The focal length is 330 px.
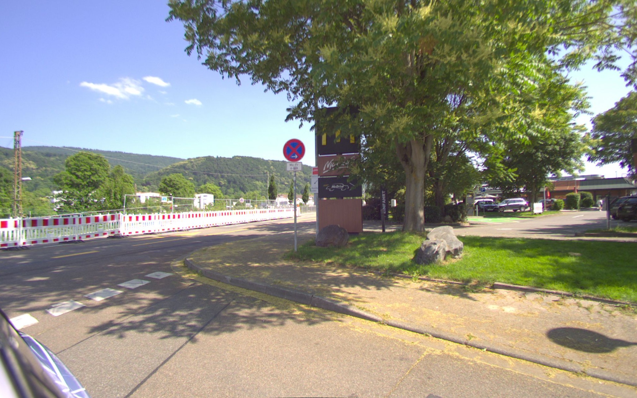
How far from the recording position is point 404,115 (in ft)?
19.8

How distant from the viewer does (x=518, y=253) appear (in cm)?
683

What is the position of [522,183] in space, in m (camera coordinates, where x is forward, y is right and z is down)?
(30.70, 19.36, -1.27)

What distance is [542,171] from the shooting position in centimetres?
2992

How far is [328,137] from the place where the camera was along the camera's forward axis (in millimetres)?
11162

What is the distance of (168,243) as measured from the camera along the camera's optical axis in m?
12.8

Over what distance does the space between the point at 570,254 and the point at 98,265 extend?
10.4 m

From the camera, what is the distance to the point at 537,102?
571cm

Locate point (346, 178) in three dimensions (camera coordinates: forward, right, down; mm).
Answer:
(10959, 1091, -611)

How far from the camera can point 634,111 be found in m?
40.5

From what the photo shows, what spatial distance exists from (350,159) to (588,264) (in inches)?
266

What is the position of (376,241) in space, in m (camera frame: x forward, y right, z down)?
(8.72, 1.66, 1.13)

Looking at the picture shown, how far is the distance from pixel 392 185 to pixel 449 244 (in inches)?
606

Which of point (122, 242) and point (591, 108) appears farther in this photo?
point (122, 242)

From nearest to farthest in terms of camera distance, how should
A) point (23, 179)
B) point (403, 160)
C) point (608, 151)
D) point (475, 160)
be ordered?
point (403, 160), point (475, 160), point (23, 179), point (608, 151)

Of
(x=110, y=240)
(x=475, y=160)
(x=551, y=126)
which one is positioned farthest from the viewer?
(x=475, y=160)

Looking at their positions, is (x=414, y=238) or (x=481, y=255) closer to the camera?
(x=481, y=255)

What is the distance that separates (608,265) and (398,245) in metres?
3.83

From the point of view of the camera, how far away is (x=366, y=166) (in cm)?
969

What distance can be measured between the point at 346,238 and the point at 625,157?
60906 mm

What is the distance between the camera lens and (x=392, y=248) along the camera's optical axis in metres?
7.83

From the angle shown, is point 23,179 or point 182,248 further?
point 23,179

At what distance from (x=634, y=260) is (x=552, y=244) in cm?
162
